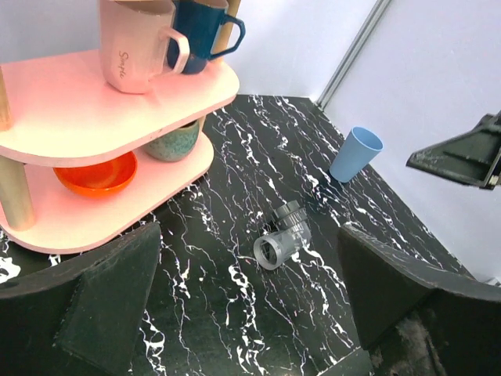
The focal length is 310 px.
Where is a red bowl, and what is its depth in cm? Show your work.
Location: (99, 180)
Endpoints: (65, 185), (136, 170)
Span in the image = sqrt((136 - 65)^2 + (185 - 170)^2) = 73 px
Actual span: about 9.8 cm
Distance from the camera = focal length * actual span / span in the image = 310 * 9.8 / 73 = 41.6 cm
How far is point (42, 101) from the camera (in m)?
0.334
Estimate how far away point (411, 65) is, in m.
0.829
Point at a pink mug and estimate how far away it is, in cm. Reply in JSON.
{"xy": [136, 30], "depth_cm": 32.9}
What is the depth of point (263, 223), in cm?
60.1
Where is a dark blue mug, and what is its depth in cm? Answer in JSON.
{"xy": [199, 21], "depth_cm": 41.6}
